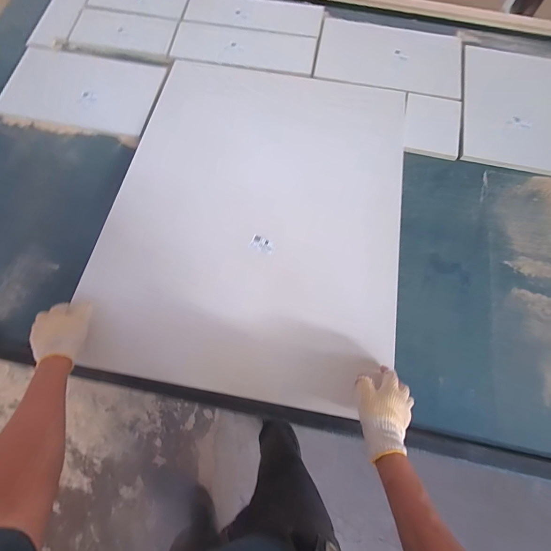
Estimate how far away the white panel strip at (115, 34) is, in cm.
94.3
